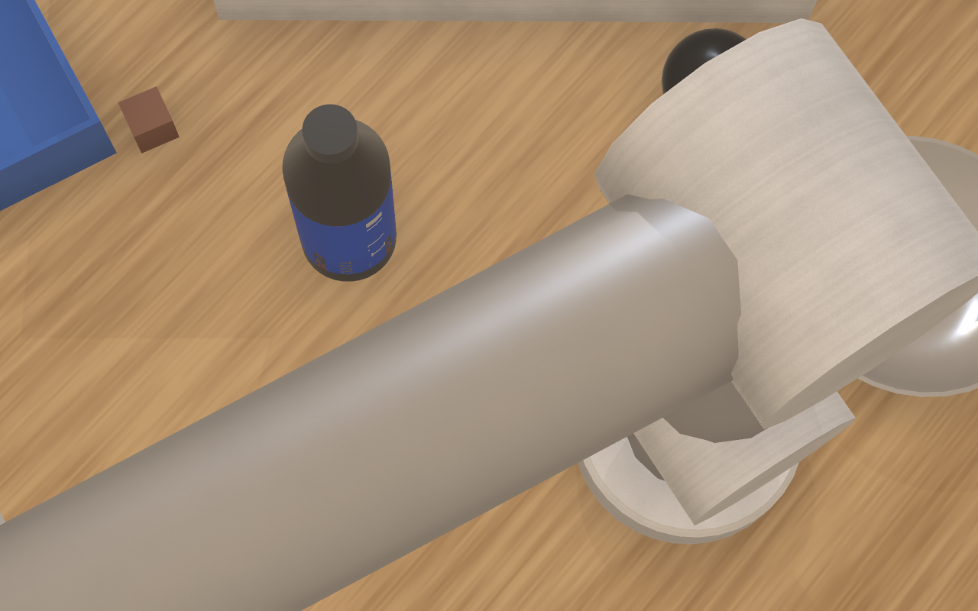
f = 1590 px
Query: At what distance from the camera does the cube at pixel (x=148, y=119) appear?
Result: 102.2 cm
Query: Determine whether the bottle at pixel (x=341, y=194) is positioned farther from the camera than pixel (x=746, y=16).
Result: Nope
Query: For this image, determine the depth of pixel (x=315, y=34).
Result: 107.2 cm
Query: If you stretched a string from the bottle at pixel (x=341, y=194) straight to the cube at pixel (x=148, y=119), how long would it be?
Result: 19.5 cm
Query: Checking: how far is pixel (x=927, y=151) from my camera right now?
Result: 101.9 cm
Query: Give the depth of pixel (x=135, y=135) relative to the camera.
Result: 101.8 cm
